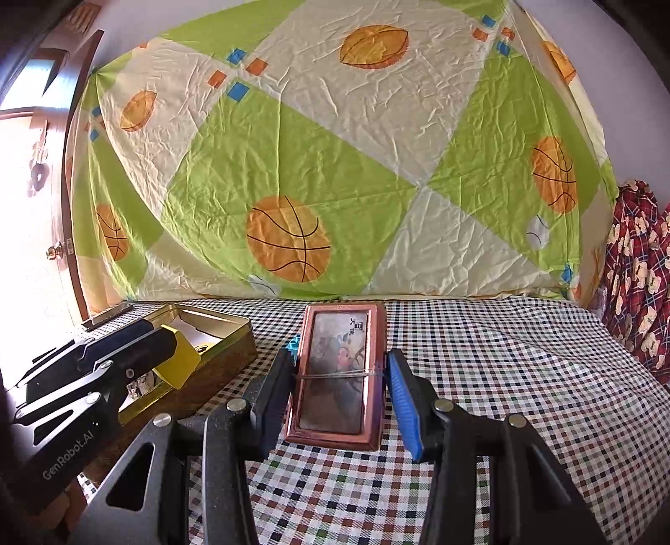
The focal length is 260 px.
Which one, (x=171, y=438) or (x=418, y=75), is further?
(x=418, y=75)

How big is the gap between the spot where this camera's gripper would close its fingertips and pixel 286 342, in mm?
244

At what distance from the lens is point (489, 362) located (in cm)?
26.8

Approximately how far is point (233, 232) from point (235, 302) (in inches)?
5.91

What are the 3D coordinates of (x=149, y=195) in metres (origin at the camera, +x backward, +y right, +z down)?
(-0.436, -0.425, -0.208)

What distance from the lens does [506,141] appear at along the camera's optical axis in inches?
13.33

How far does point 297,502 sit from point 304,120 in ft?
1.636

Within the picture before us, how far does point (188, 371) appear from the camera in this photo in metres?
0.138

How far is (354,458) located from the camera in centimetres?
17.1

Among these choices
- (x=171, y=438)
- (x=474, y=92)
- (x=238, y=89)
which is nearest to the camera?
(x=171, y=438)

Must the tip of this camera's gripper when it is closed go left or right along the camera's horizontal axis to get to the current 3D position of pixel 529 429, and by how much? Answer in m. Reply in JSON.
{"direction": "right", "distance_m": 0.058}

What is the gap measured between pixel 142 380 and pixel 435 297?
46.9 centimetres

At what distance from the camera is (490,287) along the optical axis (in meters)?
0.424

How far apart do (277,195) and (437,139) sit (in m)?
0.294

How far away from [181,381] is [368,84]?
485 millimetres

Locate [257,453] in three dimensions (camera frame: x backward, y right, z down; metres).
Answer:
(-0.063, -0.024, 0.050)

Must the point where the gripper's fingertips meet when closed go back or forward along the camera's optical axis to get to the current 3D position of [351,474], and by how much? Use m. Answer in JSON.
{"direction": "forward", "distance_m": 0.026}

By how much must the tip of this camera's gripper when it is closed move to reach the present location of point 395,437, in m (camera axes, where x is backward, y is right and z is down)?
(-0.059, 0.048, 0.090)

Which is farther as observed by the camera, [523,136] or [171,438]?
[523,136]

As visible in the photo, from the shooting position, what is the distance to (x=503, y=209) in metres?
0.379

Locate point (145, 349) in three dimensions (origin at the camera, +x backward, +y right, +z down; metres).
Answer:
(-0.103, -0.099, 0.031)

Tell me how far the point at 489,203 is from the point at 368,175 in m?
0.221

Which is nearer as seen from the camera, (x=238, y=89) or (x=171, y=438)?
(x=171, y=438)

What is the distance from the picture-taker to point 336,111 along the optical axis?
0.363 metres

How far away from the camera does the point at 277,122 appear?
0.375 meters

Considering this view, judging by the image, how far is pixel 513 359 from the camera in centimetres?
26.5

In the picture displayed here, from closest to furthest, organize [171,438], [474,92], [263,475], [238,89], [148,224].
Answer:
1. [171,438]
2. [263,475]
3. [474,92]
4. [238,89]
5. [148,224]
